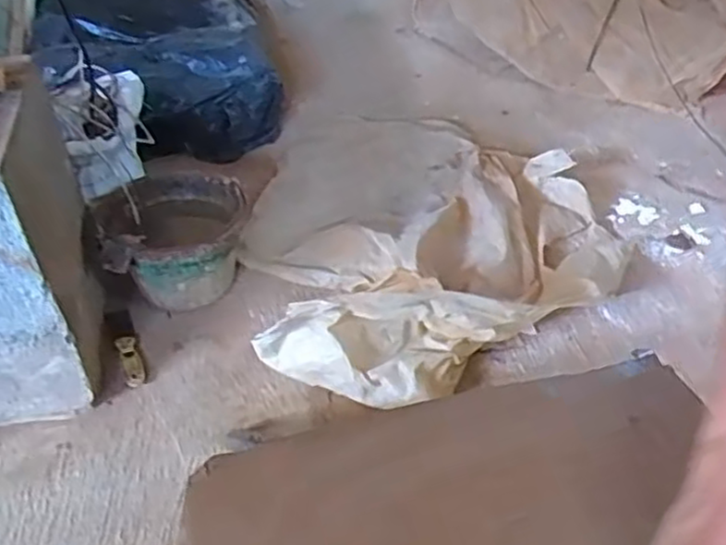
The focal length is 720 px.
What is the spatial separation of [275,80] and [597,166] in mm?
717

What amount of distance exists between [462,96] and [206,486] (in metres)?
1.621

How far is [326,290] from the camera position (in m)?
1.249

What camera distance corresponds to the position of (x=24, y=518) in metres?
0.917

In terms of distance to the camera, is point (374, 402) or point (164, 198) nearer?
point (374, 402)

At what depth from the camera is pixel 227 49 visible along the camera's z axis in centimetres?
161.4

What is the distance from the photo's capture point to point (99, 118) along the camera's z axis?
4.168 feet

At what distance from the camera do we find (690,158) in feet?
5.144

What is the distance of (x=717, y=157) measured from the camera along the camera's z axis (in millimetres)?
1564

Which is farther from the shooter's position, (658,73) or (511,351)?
(658,73)

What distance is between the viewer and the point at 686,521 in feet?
0.941

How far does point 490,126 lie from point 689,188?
49.4 centimetres

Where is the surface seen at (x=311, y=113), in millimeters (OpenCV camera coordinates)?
(-129, -401, 1804)

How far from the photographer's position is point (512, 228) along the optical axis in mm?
1256

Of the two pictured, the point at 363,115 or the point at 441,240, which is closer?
the point at 441,240

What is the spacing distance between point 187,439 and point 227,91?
0.822 metres

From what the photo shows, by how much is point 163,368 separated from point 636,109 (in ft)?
4.208

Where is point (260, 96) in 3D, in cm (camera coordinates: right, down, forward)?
(-21.9, -37.5, 152.7)

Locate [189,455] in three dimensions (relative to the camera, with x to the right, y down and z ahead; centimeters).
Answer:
(-24.2, 25.6, 100.0)

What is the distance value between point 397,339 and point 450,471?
623 mm

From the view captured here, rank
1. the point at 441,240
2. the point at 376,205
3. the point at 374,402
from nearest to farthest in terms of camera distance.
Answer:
1. the point at 374,402
2. the point at 441,240
3. the point at 376,205

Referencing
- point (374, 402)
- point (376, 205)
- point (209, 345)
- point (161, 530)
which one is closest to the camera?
point (161, 530)

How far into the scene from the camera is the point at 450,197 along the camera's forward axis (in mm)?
1373
